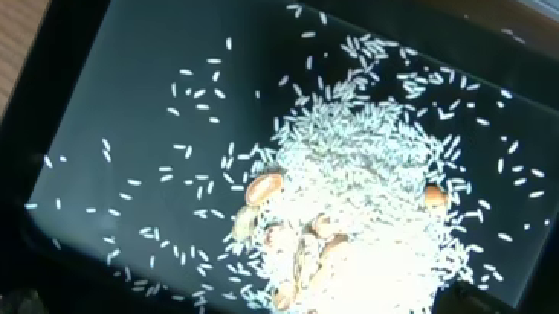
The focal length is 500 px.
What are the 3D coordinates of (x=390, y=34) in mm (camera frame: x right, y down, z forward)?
(54, -61, 247)

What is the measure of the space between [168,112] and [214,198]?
0.162 feet

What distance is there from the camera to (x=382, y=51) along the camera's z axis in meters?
0.25

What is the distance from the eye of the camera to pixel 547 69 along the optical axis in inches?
9.12

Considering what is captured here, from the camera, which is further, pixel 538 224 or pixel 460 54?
pixel 538 224

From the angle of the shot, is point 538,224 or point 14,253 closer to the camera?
point 14,253

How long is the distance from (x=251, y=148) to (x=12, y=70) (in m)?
0.13

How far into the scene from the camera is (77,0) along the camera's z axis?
0.22 metres

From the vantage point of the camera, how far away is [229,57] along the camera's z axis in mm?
246

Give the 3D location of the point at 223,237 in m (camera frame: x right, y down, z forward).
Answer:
(-0.029, 0.040, 0.250)

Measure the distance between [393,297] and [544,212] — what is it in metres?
0.09

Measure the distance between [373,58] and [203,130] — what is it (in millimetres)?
92

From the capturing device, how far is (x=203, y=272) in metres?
0.25

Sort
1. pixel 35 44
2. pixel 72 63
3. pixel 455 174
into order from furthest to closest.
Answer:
pixel 455 174
pixel 72 63
pixel 35 44

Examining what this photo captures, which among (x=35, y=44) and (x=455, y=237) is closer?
(x=35, y=44)

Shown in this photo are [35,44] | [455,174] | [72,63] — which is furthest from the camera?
[455,174]

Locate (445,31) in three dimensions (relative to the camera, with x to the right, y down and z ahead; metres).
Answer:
(0.074, -0.057, 0.228)

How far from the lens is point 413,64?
0.25m

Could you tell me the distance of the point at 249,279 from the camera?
25.2 centimetres

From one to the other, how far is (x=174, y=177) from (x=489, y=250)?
16.2 centimetres

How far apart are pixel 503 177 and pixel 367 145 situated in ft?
0.23

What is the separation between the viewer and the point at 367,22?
244mm

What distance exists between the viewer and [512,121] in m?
0.26
